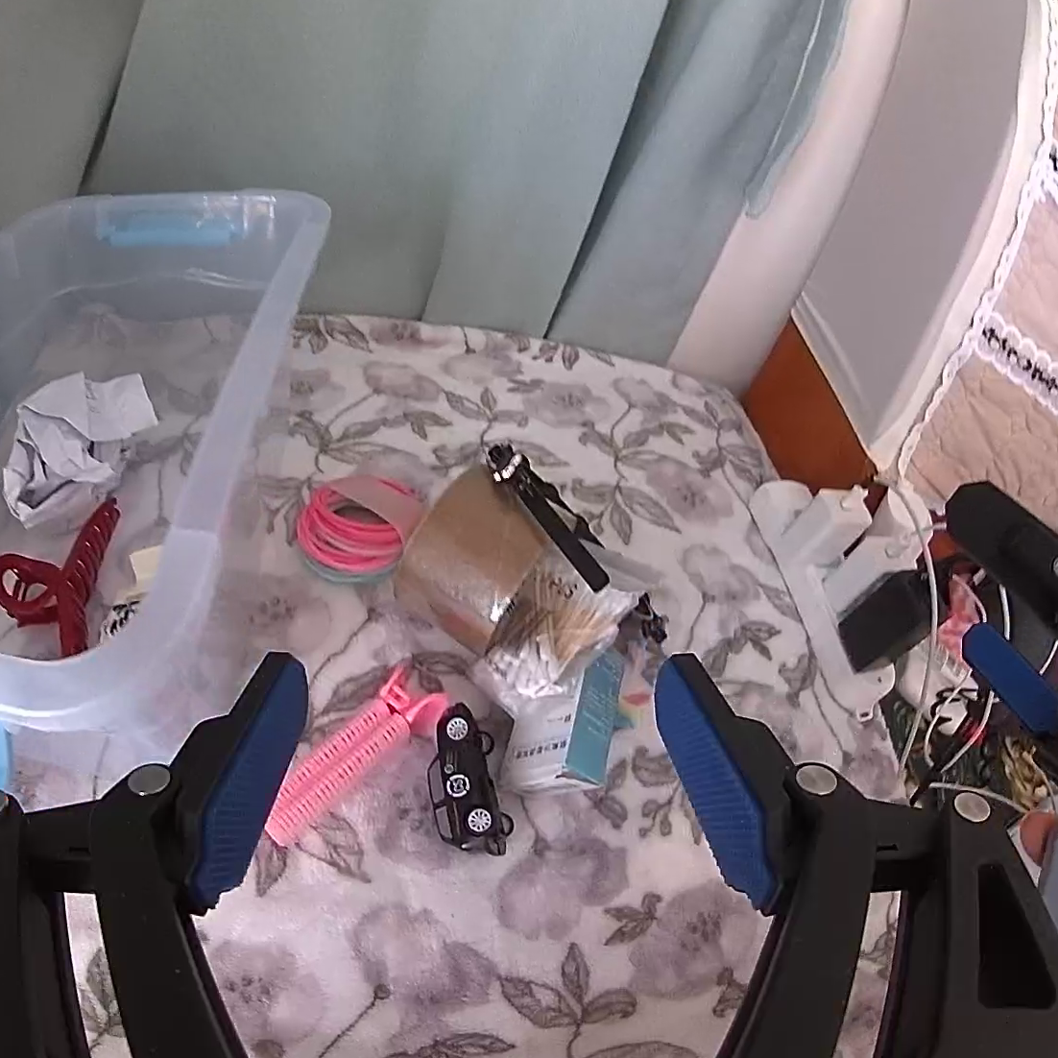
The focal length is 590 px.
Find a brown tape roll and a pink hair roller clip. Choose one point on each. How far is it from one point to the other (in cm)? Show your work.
Brown tape roll: pixel (477, 543), depth ≈ 26.4 cm
Pink hair roller clip: pixel (392, 717), depth ≈ 25.7 cm
Offset across the image ≈ 8.9 cm
Depth offset = 26.4 - 25.7 = 0.7 cm
Distance = √(offset across the image² + depth offset²) = √(8.9² + 0.7²) = 8.9 cm
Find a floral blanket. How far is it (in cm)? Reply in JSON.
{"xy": [375, 959], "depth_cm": 19.5}
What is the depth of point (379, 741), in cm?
24.8
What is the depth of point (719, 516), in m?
0.418
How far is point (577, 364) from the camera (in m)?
0.512
